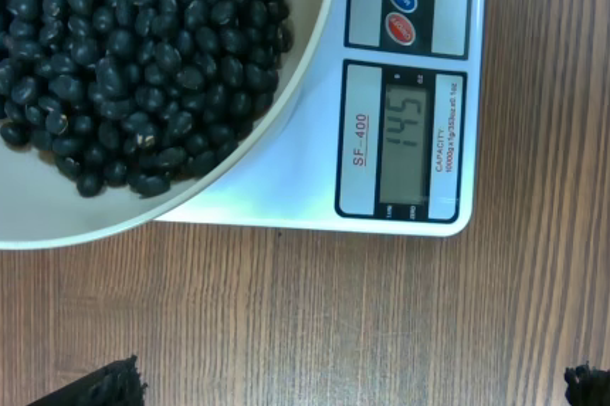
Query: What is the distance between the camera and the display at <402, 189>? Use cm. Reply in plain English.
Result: The depth of the display at <402, 189> is 20.2 cm.
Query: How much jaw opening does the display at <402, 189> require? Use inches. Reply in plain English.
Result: A grasp on the display at <402, 189> requires a jaw opening of about 0.8 in.
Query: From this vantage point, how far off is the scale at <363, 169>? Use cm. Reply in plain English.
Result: The scale at <363, 169> lies at roughly 19.9 cm from the camera.
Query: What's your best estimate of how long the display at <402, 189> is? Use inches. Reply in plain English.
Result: Measured end to end, the display at <402, 189> is approximately 2.0 in.
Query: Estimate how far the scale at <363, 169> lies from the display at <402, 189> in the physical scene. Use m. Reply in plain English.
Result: The scale at <363, 169> lies at a distance from the display at <402, 189> of about 0.019 m.
